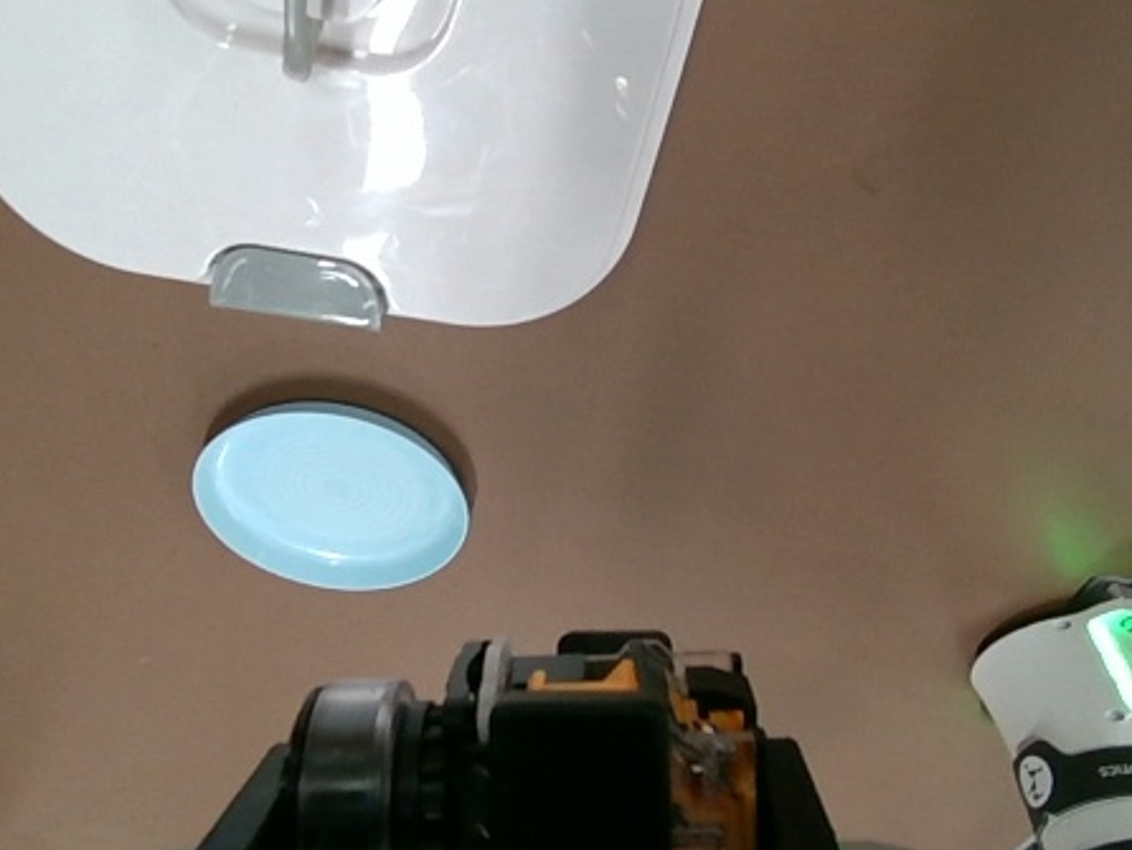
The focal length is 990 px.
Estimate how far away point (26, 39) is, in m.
0.307
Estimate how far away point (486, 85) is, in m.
0.319
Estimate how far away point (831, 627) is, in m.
0.809
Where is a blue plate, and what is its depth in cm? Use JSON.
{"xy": [323, 493], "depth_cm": 68.8}
